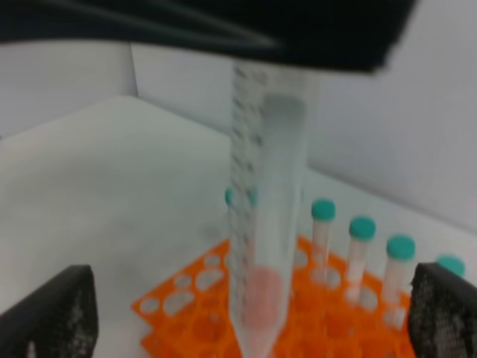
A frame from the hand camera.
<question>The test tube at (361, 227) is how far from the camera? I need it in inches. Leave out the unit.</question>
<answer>15.4</answer>
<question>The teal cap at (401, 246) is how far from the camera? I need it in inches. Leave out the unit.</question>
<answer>14.8</answer>
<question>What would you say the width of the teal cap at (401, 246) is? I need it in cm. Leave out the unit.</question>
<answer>2.1</answer>
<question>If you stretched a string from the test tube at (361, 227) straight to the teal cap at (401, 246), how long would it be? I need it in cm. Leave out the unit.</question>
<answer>3.5</answer>
